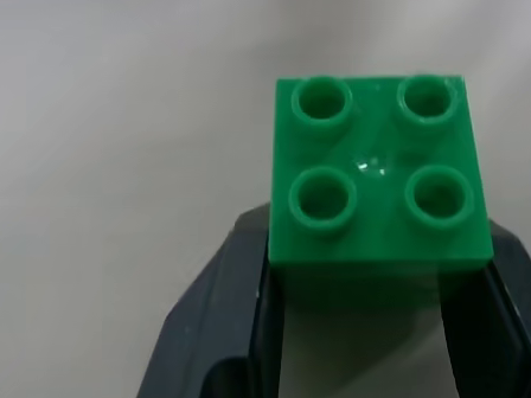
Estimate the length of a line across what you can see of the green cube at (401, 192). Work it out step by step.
True size: about 3.2 cm
Endpoints: (272, 192), (481, 192)
Apparent size = 481 - 272 = 209 px
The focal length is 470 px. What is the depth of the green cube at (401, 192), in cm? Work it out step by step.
Depth = focal length * true size / apparent size = 470 * 3.2 / 209 = 7.2 cm
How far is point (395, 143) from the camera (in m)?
0.07
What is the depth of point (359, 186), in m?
0.07
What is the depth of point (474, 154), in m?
0.07
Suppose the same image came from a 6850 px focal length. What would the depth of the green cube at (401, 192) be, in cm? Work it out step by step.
Depth = focal length * true size / apparent size = 6850 * 3.2 / 209 = 104.9 cm
